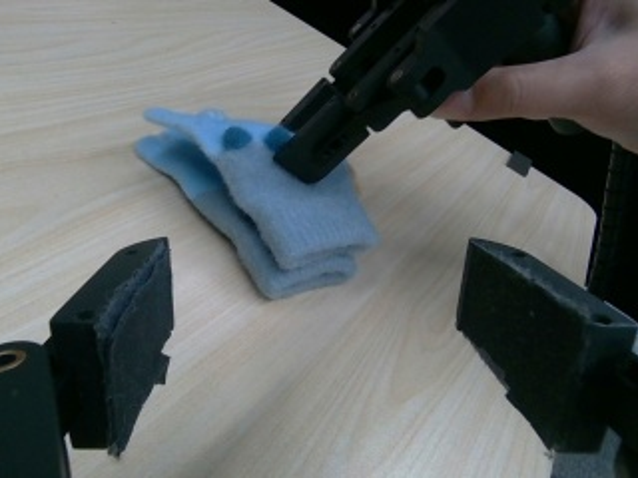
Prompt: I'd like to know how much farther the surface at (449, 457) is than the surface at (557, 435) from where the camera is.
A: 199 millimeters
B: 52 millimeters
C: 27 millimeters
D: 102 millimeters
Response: D

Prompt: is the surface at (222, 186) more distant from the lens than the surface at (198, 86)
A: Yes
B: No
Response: B

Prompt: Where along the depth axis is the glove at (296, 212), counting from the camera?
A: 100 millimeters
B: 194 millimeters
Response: B

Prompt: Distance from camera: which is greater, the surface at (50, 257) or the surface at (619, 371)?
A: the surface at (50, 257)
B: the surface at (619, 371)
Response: A

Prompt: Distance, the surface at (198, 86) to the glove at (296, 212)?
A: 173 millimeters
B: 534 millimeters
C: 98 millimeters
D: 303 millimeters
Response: A

